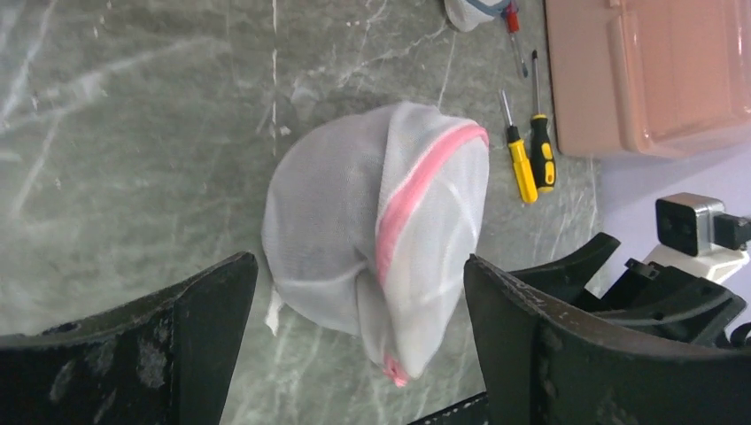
How much does the wrist need to advance for the fingertips to be even with the bag located at (379, 185)? Answer in millimetres. Don't use digits.
Answer: fifty-three millimetres
